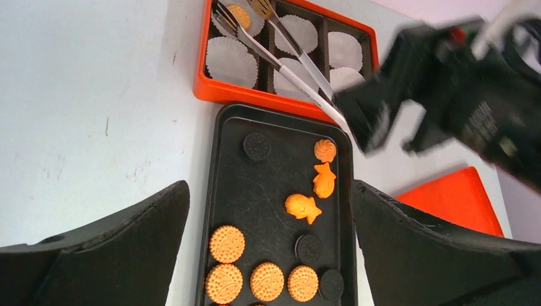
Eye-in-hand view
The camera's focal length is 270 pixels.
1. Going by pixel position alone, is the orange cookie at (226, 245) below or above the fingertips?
In the photo, the orange cookie at (226, 245) is below the fingertips.
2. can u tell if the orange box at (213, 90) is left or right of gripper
For the orange box at (213, 90), it's left.
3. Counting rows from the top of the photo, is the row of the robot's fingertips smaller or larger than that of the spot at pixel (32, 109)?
The row number is larger for the robot's fingertips.
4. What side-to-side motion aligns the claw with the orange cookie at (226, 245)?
Just about 59 mm to the left.
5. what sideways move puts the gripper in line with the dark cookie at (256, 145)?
22 mm to the left to line up with the dark cookie at (256, 145).
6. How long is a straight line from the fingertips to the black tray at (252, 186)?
approx 263 mm
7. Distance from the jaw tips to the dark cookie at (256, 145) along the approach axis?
Something like 200 mm.
